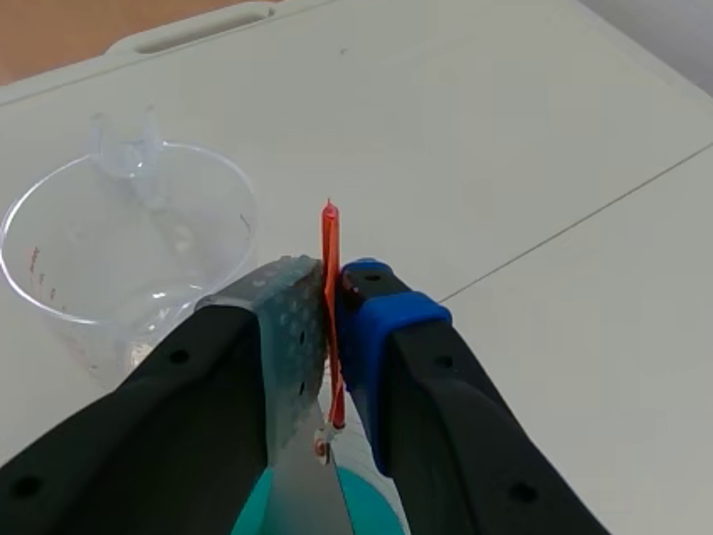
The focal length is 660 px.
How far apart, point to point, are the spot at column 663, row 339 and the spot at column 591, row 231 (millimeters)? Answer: 79 mm
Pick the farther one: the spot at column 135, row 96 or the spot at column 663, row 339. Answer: the spot at column 135, row 96
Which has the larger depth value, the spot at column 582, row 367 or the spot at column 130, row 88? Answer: the spot at column 130, row 88
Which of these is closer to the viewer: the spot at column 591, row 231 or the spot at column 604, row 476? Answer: the spot at column 604, row 476
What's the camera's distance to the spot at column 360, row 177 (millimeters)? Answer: 409 mm
